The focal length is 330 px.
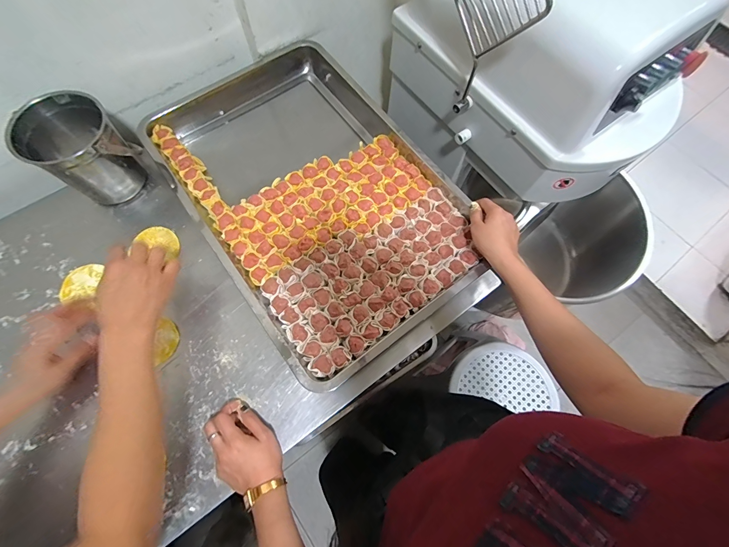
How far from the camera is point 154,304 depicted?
0.422 meters

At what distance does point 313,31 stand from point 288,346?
2.068 ft

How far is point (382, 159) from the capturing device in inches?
23.60

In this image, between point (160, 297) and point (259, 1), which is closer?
point (160, 297)

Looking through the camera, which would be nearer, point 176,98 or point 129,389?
point 129,389

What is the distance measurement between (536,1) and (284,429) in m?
0.674

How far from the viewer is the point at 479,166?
72.8 cm

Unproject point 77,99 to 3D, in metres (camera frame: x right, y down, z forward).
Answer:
(-0.451, -0.274, 0.515)

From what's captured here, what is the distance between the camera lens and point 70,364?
0.439m

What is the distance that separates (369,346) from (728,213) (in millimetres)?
1844

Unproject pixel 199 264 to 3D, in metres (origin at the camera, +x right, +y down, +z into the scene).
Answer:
(-0.279, -0.015, 0.557)

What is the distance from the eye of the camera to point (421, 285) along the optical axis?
523mm

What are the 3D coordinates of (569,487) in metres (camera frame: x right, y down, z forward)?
(0.113, 0.118, 0.181)

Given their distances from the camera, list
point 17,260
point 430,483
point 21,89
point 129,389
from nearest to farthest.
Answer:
point 430,483 < point 129,389 < point 21,89 < point 17,260

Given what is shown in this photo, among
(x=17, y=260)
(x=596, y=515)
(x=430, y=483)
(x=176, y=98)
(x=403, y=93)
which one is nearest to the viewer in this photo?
(x=596, y=515)

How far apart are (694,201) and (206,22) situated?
6.292ft

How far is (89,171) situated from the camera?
1.708ft

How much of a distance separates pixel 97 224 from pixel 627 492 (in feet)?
2.473

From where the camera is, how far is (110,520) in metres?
0.309

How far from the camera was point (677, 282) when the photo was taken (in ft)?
4.150

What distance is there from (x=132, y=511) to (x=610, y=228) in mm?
1127

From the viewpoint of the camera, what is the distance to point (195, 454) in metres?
0.460

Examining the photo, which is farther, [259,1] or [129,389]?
[259,1]
